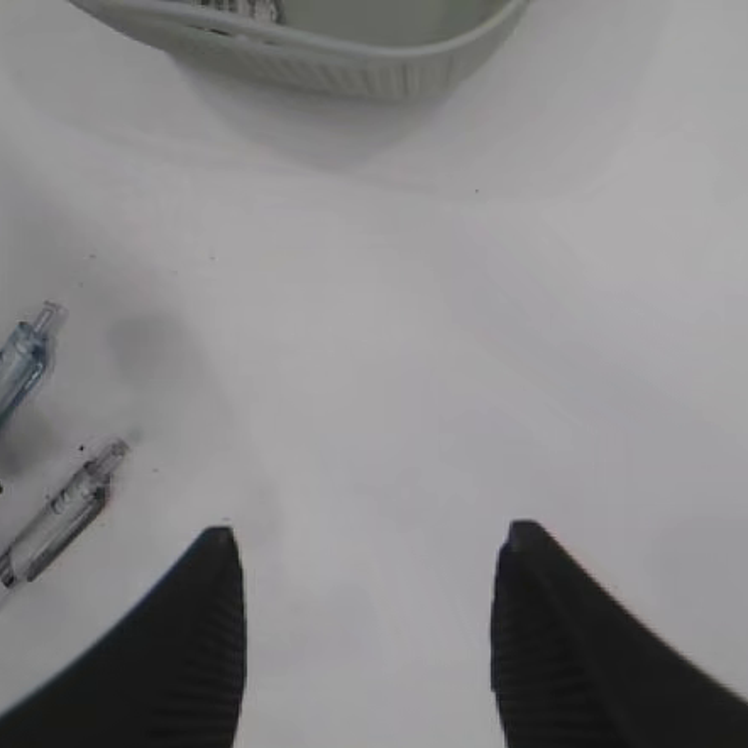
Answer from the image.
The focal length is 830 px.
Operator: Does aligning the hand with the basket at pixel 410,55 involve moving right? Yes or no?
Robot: Yes
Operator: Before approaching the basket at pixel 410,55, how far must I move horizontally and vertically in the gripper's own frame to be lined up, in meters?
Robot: 0.014 m to the right, 0.060 m up
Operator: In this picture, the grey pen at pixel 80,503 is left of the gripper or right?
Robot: Left
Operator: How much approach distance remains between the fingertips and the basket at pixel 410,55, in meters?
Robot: 0.114 m
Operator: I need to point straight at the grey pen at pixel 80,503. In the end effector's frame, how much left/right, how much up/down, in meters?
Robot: 0.098 m to the left, 0.092 m down
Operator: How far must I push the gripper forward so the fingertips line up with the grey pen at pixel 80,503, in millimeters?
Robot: 154 mm
